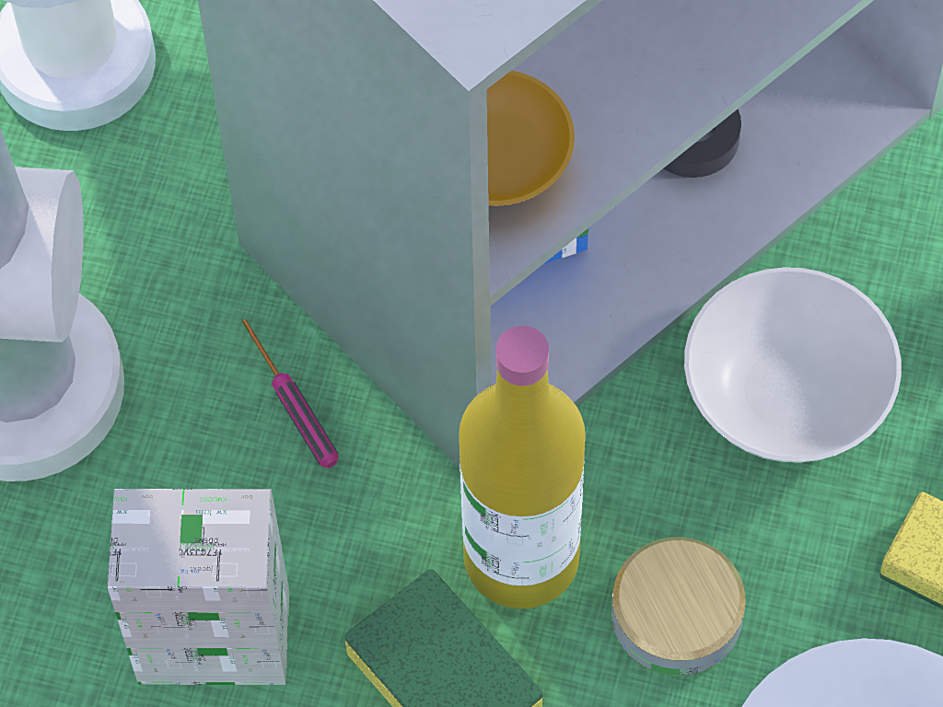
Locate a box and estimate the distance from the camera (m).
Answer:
[200, 585], 1.805 m

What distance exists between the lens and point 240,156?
6.436 feet

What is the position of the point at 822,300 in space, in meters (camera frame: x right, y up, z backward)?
(0.236, 0.036, -2.042)

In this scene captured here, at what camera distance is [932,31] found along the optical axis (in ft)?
6.739

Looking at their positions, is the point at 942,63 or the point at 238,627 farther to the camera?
the point at 942,63

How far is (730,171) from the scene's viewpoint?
6.904 ft

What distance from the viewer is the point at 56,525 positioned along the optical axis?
78.93 inches

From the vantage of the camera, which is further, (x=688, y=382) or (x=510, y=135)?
(x=688, y=382)

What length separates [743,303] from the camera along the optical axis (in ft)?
6.698

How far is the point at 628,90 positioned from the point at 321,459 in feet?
1.124

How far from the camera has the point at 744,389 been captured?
80.24 inches

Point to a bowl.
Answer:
[792, 365]

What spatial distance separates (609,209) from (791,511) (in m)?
0.292

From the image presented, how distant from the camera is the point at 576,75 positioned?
6.084 ft

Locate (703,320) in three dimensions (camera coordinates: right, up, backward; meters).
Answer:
(0.154, 0.022, -2.022)

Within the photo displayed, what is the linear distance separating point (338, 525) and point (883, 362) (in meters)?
0.378

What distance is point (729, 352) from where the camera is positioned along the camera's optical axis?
204.4 centimetres

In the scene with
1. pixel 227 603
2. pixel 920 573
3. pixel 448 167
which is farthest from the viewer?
pixel 920 573

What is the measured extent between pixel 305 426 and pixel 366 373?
0.062 m
